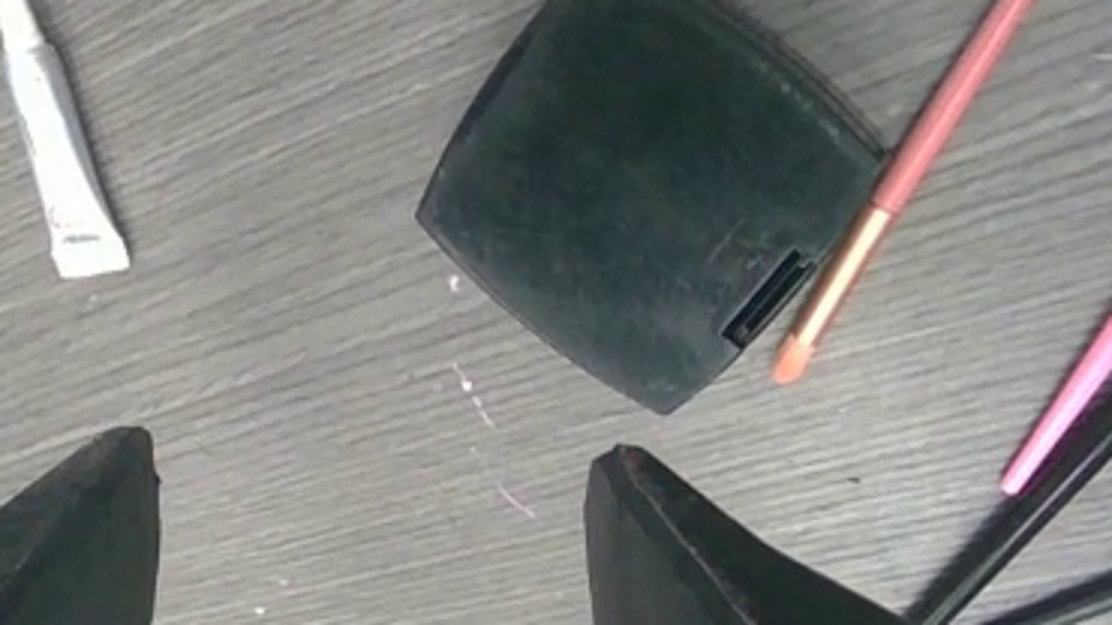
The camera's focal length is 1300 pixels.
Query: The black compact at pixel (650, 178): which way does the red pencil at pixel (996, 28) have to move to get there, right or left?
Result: Left.
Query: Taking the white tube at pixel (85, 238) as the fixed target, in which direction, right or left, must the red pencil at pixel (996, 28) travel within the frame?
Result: Left.
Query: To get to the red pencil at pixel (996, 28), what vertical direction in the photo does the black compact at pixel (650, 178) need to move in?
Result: Up.
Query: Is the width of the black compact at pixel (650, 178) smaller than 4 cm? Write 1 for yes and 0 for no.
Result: 0
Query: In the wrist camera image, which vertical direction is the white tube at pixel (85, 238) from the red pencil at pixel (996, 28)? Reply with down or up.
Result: Down.
